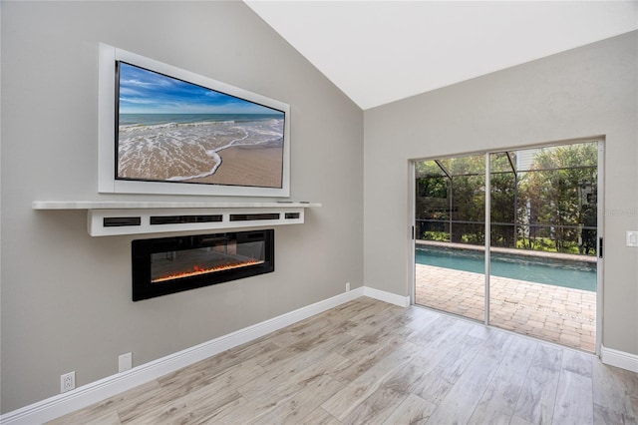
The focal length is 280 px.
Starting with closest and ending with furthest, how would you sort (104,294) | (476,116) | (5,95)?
1. (5,95)
2. (104,294)
3. (476,116)

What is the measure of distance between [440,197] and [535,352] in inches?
76.4

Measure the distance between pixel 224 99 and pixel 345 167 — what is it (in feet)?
6.28

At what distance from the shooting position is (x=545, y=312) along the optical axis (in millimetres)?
3039

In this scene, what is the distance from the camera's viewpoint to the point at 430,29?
109 inches

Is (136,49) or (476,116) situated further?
(476,116)

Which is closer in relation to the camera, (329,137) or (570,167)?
(570,167)

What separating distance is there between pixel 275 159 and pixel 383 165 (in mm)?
1760

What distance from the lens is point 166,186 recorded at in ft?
7.64

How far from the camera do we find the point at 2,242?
1701mm

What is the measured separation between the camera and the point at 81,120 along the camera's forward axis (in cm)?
195

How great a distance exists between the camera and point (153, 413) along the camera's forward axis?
1.92 m

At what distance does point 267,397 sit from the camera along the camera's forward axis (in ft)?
6.86

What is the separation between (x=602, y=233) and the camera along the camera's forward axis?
2.59 meters

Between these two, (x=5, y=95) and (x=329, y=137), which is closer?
(x=5, y=95)

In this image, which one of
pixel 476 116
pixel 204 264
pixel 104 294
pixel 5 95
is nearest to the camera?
pixel 5 95

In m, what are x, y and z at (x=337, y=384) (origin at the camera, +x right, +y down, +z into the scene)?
(0.15, 1.38, 2.23)

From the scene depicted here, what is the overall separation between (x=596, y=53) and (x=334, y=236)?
3218 mm

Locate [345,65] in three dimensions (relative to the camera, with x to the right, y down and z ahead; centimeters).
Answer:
(33, -183, 346)

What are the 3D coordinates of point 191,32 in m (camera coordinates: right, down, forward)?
(-1.13, -1.61, 2.48)

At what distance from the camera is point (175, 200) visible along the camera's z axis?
2402 mm

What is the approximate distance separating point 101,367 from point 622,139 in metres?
4.63

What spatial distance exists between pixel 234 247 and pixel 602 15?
381 cm
